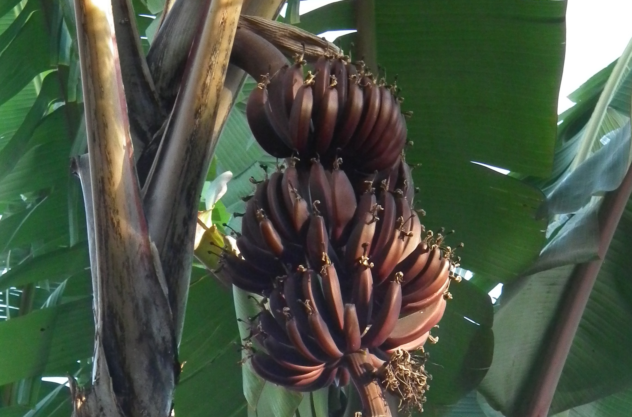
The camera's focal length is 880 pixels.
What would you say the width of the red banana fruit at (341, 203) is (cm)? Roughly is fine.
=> 4
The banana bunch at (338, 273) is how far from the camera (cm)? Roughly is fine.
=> 152
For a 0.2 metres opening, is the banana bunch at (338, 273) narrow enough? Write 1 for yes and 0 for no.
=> 0
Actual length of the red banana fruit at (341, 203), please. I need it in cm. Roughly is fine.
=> 14
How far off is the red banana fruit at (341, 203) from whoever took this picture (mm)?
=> 1504
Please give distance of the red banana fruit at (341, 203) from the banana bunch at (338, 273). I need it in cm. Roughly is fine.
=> 12
